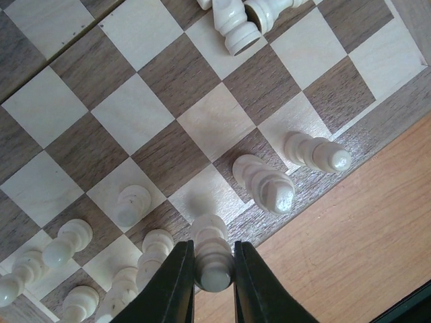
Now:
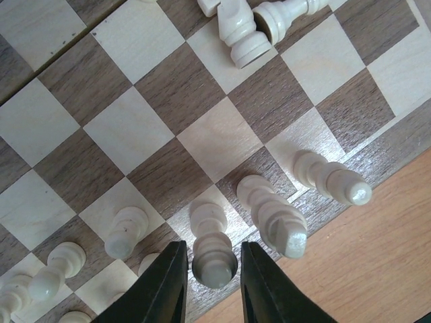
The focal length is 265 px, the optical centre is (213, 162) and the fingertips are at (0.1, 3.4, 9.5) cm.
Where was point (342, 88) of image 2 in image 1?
[326, 74]
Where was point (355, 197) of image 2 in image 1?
[337, 165]
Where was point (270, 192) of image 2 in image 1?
[262, 164]
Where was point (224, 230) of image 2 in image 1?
[221, 207]
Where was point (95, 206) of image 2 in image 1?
[102, 185]
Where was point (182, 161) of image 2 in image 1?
[181, 142]
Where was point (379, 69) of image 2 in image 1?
[359, 57]
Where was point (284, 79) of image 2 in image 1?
[274, 66]
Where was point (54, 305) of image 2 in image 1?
[63, 280]
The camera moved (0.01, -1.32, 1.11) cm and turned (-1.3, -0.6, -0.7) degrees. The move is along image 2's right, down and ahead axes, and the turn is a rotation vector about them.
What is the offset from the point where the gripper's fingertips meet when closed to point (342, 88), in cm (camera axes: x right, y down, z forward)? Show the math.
Match in image 1: (326, 74)
Lens distortion: small
With the camera's turn undone = (326, 74) rotated by (1.3, 0.6, 0.7) degrees = (331, 68)
Disparity in y = 68 - 88 = -20 px
Pixels from centre = 68 - 162 = -94 px
Depth = (focal length * move down - pixels from centre * move ahead) / disparity = (265 * (-1.32) - (-94) * 1.11) / (-20) = (-349.8 - (-104.34)) / (-20) = -245.46 / (-20) = 12.3 cm
Right of the camera = (x - centre x) * depth / focal length = (342 - 213) * 12.3 / 265 = 6.0 cm
Down from the camera = (y - centre y) * depth / focal length = (88 - 162) * 12.3 / 265 = -3.4 cm
From the fingertips = (right, down, depth) - fingertips = (6.0, -3.4, 12.3) - (0.1, 3.4, 9.5) = (5.9, -6.8, 2.8) cm
Between the fingers? no
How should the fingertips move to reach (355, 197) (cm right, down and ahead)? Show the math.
Match in image 1: (337, 165)
Lens distortion: small
With the camera's turn undone = (337, 165) rotated by (1.3, 0.6, 0.7) degrees = (340, 161)
Disparity in y = 161 - 197 = -36 px
Pixels from centre = 161 - 162 = -1 px
Depth = (focal length * move down - pixels from centre * move ahead) / disparity = (265 * (-1.32) - (-1) * 1.11) / (-36) = (-349.8 - (-1.11)) / (-36) = -348.69 / (-36) = 9.7 cm
Right of the camera = (x - centre x) * depth / focal length = (355 - 213) * 9.7 / 265 = 5.2 cm
Down from the camera = (y - centre y) * depth / focal length = (197 - 162) * 9.7 / 265 = 1.3 cm
From the fingertips = (right, down, depth) - fingertips = (5.2, 1.3, 9.7) - (0.1, 3.4, 9.5) = (5.1, -2.1, 0.2) cm
Between the fingers? no
